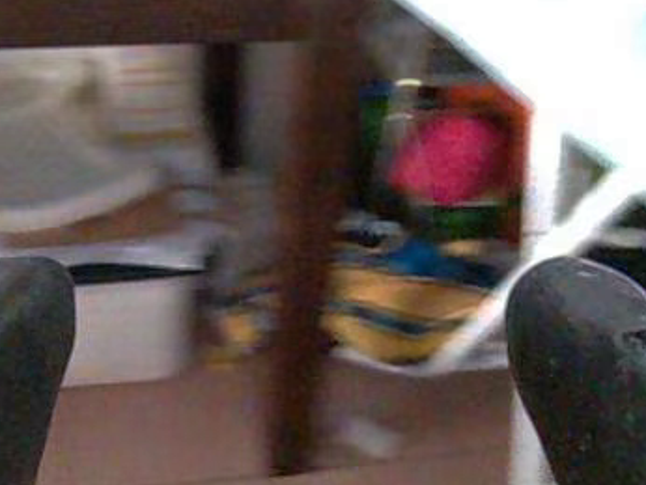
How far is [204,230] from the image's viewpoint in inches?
40.44

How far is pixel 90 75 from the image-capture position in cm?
127.6

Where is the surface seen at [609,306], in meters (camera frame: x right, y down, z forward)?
(0.031, 0.007, 0.086)

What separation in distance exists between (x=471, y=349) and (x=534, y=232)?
19.2cm

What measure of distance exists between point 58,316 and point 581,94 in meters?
0.37

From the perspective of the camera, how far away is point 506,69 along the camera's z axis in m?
0.49

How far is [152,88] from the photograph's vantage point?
3.709 ft

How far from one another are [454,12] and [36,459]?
525 millimetres

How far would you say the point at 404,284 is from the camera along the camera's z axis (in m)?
1.02

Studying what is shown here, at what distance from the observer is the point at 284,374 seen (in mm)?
902

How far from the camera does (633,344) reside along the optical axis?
77mm

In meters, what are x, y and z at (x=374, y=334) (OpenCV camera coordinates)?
(0.068, 0.125, 1.040)

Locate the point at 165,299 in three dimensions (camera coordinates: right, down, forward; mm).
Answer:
(-217, 78, 1027)

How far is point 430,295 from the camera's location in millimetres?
988

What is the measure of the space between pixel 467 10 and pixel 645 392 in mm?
503

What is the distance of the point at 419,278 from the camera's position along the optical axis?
1007 millimetres
